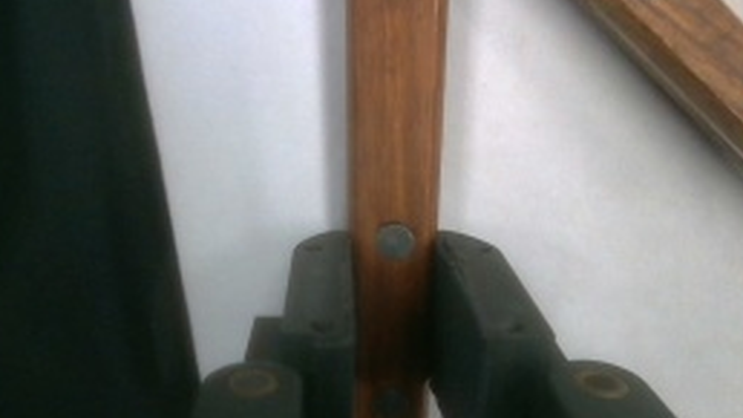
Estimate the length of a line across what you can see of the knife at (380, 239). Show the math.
Actual size ≈ 1.1 cm
Edge pixels: (352, 239), (433, 239)
Apparent size = 433 - 352 = 81 px
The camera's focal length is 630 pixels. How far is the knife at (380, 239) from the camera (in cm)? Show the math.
Depth = focal length * actual size / apparent size = 630 * 1.1 / 81 = 8.6 cm
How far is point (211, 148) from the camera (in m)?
0.113
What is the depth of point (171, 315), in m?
0.117
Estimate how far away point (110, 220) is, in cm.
11.6
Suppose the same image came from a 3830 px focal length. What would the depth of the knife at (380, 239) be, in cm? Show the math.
Depth = focal length * actual size / apparent size = 3830 * 1.1 / 81 = 52.0 cm
